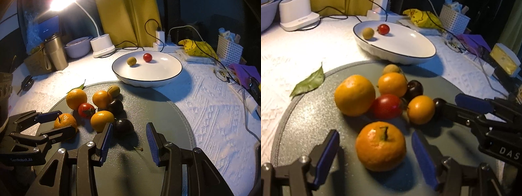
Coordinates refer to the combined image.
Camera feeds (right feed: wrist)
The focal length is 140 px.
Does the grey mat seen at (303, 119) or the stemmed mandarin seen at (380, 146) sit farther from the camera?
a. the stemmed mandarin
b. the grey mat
b
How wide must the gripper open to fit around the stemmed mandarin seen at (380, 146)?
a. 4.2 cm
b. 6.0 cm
a
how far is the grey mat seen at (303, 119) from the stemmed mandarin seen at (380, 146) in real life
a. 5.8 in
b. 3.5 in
b
